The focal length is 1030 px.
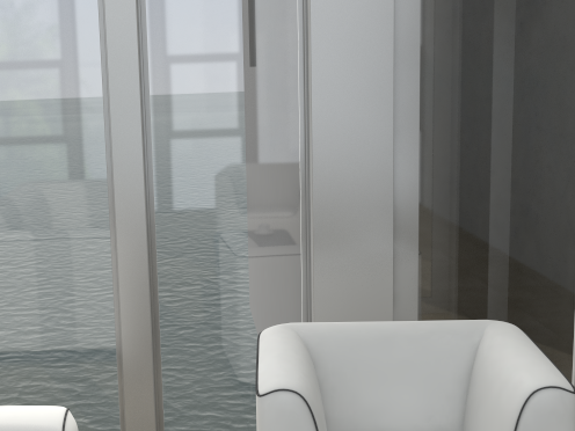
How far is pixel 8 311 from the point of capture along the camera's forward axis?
3.87 m

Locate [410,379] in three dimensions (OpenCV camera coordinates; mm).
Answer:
(376, 504, 3178)

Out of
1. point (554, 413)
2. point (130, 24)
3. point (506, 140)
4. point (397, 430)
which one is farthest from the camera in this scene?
point (506, 140)

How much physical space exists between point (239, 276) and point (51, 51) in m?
1.10

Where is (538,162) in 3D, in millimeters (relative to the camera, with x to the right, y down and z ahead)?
(919, -191, 3920)

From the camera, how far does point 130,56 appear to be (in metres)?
3.67

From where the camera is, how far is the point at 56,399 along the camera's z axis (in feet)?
12.9

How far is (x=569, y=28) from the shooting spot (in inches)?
152

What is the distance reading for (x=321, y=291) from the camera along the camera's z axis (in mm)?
3872

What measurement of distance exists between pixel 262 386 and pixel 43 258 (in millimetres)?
1461

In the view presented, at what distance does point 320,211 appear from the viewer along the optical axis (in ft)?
12.6

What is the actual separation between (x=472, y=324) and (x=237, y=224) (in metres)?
1.06

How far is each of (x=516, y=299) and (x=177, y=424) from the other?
1390 mm

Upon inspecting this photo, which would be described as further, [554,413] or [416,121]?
[416,121]

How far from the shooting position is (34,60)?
3.75 m

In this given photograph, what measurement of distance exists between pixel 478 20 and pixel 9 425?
229 cm

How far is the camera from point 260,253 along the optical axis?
3943mm

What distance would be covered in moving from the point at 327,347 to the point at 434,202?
93 centimetres

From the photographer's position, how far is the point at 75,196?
3.84m

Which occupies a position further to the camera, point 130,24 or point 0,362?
point 0,362

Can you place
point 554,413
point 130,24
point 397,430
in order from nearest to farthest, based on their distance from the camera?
point 554,413 < point 397,430 < point 130,24

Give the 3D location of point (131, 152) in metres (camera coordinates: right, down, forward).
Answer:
(-0.57, -0.23, 3.72)

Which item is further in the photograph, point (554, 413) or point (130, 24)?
point (130, 24)
